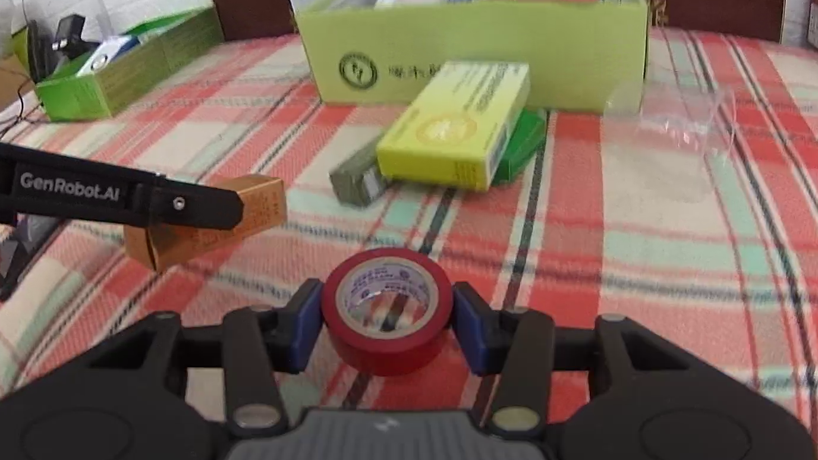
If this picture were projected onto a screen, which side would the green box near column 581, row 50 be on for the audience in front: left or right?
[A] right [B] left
A
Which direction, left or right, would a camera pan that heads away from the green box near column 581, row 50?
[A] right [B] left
B
